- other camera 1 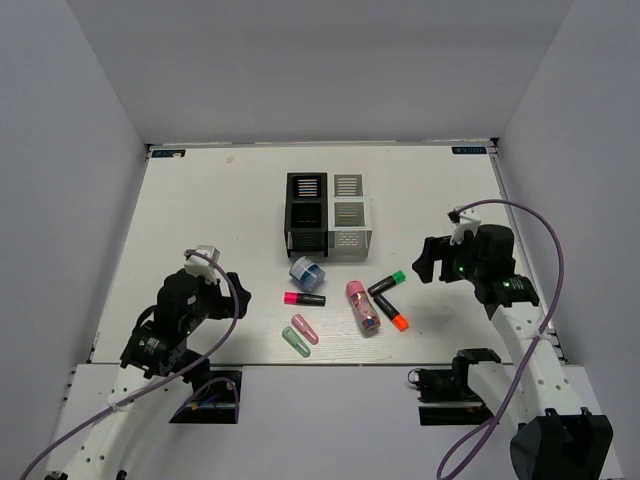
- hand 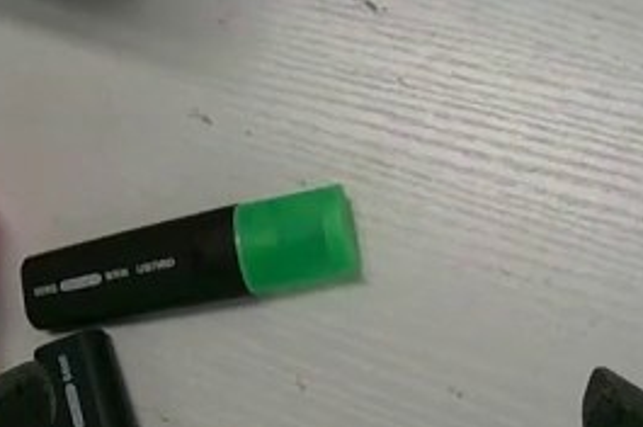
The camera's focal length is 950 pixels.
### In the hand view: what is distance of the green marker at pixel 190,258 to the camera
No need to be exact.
11 inches.

